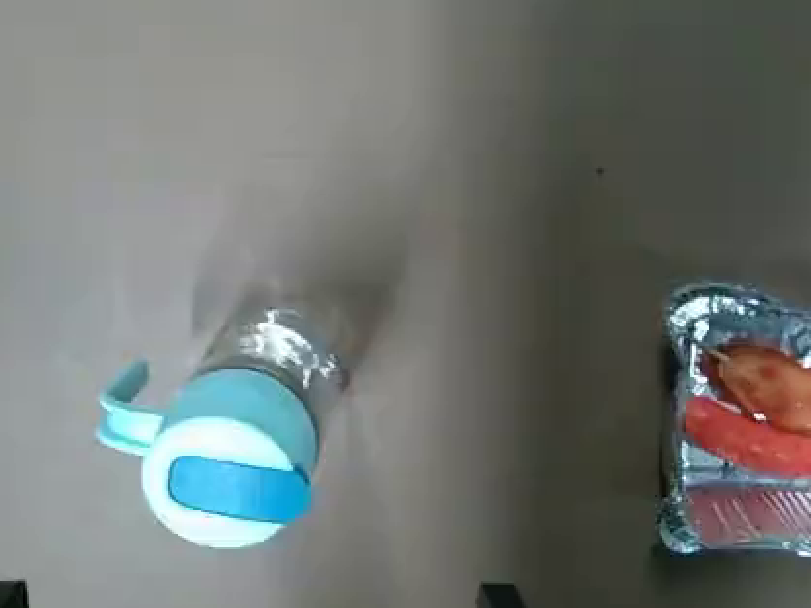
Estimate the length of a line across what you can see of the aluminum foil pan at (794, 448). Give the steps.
Real span: about 14.7 cm
Edges: (789, 551), (796, 308)
Span in the image = sqrt((796 - 789)^2 + (551 - 308)^2) = 243 px
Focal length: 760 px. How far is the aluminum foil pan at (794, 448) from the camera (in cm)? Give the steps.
Depth = focal length * real span / span in the image = 760 * 14.7 / 243 = 46.0 cm
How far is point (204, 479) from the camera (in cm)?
28.5
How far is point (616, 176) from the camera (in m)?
0.437
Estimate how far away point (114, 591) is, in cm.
51.8
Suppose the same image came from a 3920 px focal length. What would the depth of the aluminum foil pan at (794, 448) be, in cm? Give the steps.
Depth = focal length * real span / span in the image = 3920 * 14.7 / 243 = 237.1 cm
